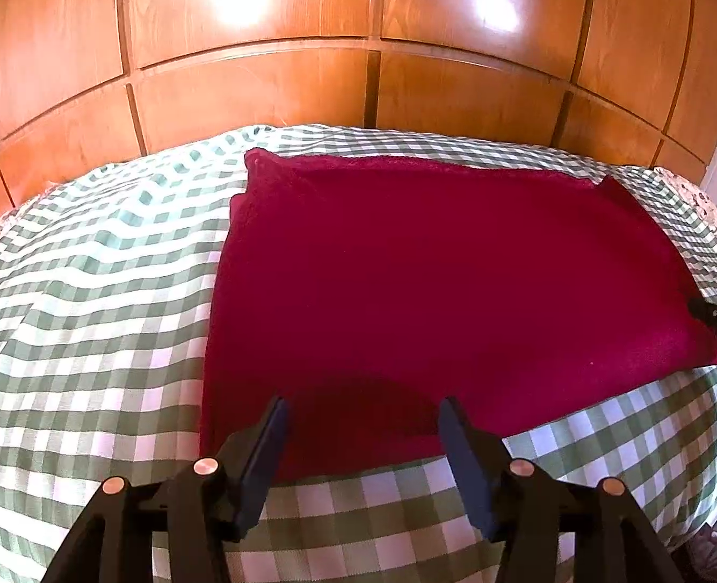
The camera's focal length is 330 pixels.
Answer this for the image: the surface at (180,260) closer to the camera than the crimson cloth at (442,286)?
No.

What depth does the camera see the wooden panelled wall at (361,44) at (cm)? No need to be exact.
41cm.

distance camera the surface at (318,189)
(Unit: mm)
241mm.

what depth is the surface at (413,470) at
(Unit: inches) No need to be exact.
5in.

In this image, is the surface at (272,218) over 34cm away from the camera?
No.

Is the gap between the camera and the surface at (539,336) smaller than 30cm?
Yes.

